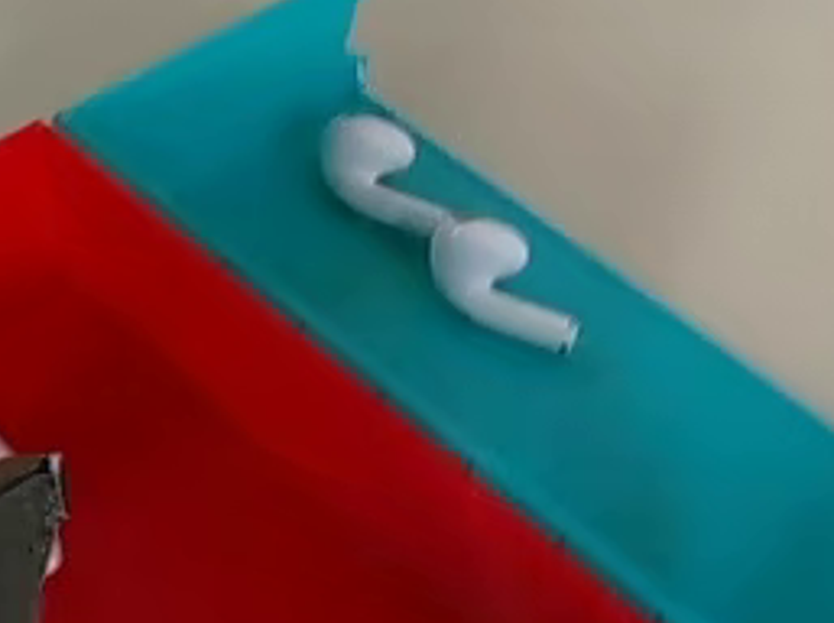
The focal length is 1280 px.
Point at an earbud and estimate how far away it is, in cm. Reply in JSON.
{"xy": [478, 254], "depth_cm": 23.1}
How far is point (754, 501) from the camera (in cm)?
21.8
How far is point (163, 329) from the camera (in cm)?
21.5
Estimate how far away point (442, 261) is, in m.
0.233
